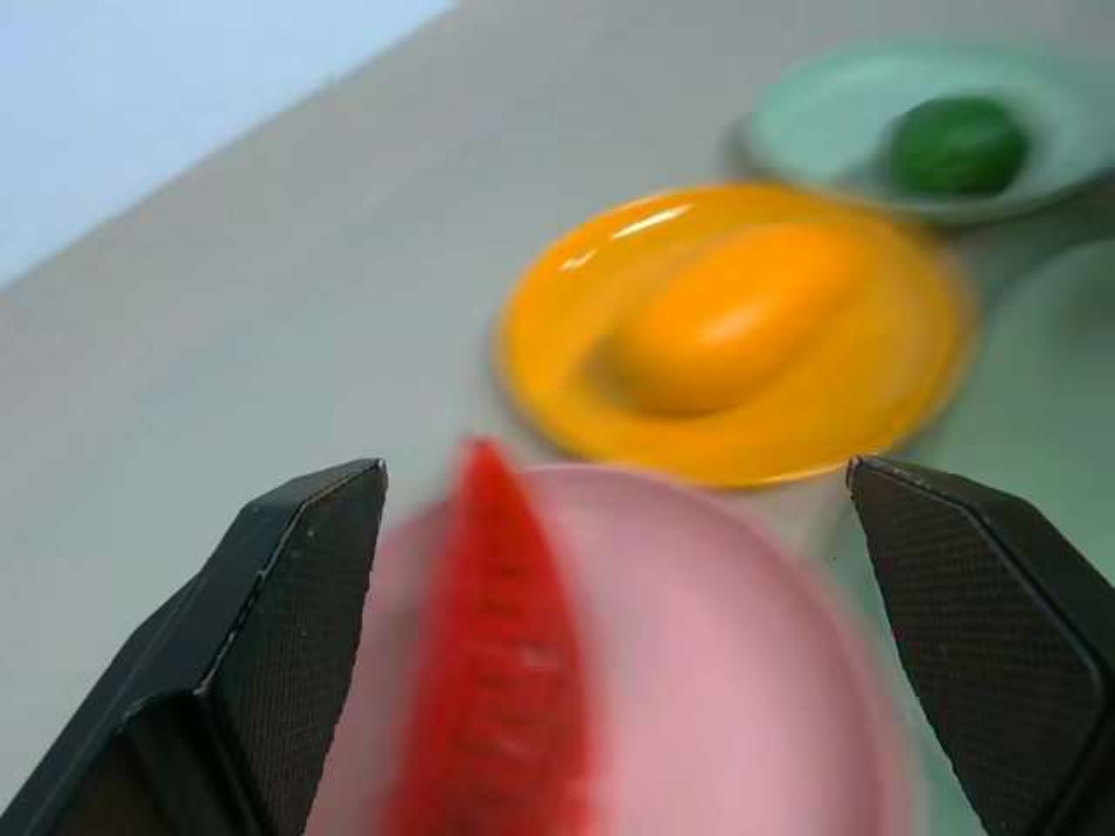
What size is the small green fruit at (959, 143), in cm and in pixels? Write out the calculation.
Actual size ≈ 5.0 cm
Edges: (959, 96), (959, 195)
Size in the image = 195 − 96 = 99 px
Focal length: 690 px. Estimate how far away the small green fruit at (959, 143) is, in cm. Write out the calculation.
Depth = focal length × actual size / size in the image = 690 × 5.0 / 99 = 34.8 cm
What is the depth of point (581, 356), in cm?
32.0
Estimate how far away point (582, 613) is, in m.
0.24
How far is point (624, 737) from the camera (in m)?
0.22
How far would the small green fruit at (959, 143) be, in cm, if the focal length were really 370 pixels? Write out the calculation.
Depth = focal length × actual size / size in the image = 370 × 5.0 / 99 = 18.7 cm
